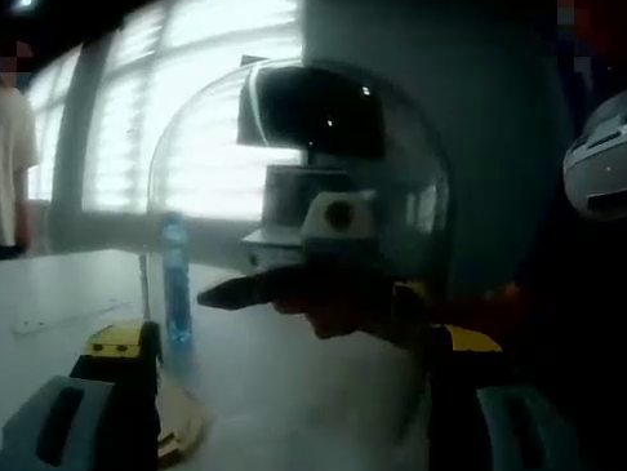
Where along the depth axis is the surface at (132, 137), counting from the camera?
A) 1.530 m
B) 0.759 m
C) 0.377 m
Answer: A
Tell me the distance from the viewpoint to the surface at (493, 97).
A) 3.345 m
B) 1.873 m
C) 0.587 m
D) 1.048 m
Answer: D
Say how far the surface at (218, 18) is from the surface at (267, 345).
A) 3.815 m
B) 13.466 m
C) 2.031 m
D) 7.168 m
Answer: C
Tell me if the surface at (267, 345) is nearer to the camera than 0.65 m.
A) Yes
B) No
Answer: A
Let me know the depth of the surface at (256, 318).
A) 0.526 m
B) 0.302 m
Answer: A
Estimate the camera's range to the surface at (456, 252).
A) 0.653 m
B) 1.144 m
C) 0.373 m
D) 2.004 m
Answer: B
